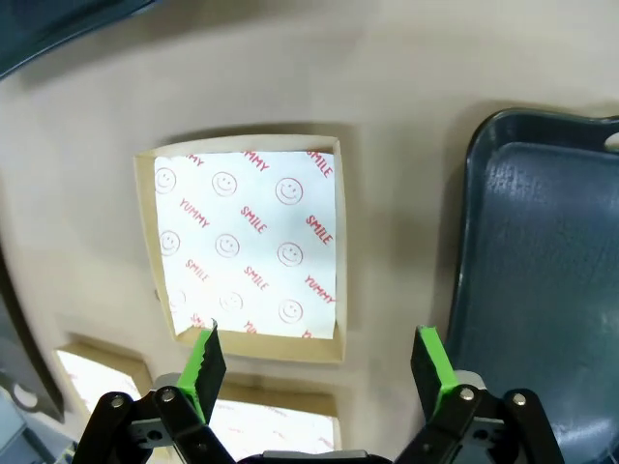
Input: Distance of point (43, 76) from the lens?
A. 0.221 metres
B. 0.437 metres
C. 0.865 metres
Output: A
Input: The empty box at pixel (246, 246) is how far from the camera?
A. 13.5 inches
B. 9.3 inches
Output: B
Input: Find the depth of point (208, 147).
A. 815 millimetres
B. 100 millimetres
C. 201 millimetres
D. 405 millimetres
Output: C
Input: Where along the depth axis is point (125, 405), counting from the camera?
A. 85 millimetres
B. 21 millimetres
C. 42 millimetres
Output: A
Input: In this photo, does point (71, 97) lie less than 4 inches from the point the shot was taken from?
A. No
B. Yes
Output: A
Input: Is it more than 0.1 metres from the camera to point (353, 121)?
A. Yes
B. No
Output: A
